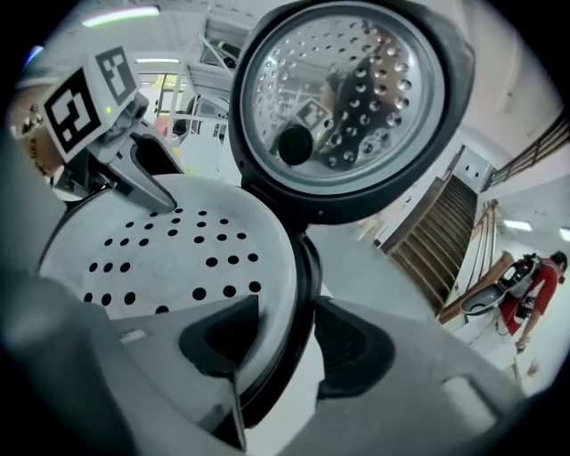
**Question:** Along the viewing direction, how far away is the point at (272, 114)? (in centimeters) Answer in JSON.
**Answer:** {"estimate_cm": 13.4}

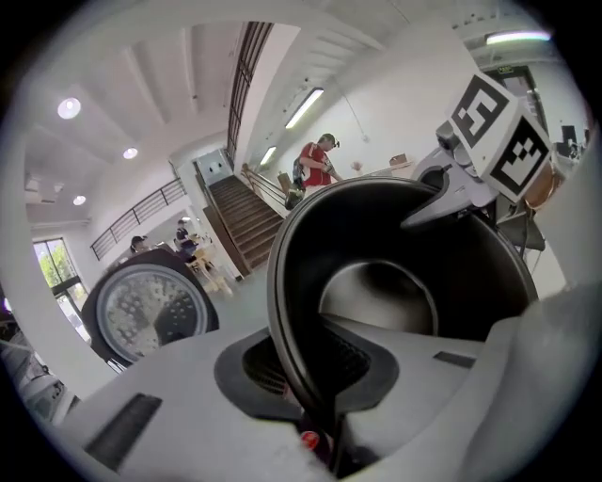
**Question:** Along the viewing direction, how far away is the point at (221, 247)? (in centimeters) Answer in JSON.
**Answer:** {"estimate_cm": 202.5}

